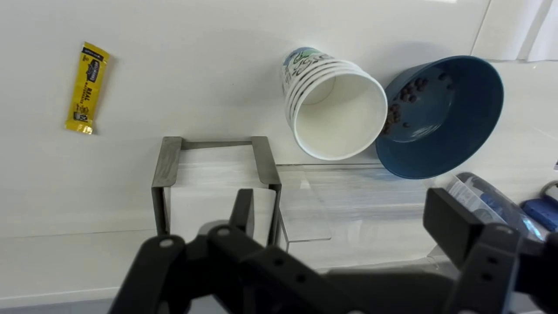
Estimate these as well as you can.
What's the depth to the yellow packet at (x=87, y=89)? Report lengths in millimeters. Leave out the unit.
362

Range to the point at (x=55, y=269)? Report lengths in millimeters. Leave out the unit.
435

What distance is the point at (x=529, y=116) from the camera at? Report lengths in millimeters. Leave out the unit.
516

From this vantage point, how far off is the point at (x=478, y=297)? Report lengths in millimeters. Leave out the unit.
75

